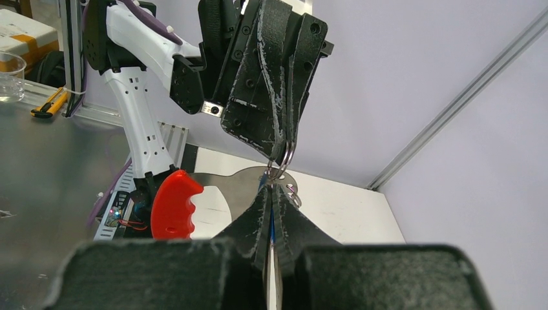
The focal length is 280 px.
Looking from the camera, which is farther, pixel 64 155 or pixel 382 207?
pixel 382 207

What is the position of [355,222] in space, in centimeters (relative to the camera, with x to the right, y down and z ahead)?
(25.2, 20.3, 86.4)

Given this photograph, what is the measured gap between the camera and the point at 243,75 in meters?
0.205

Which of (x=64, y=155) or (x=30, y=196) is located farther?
(x=64, y=155)

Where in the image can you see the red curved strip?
(175, 206)

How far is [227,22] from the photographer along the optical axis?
0.270 metres

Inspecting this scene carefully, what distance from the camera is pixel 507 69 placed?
29.06 inches

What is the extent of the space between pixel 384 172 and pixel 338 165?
18.8 cm

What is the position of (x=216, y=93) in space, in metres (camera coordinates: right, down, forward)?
(-0.049, -0.054, 0.234)

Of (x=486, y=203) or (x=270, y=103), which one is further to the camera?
(x=486, y=203)

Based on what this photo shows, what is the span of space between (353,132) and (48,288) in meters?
0.812

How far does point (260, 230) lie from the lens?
8.6cm

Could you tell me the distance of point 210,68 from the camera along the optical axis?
11.95 inches

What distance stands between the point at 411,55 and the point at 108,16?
68.4cm

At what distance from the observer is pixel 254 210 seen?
0.349 feet

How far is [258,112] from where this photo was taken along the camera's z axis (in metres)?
0.200

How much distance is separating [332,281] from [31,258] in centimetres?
62.1

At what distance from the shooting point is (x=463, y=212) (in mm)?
754
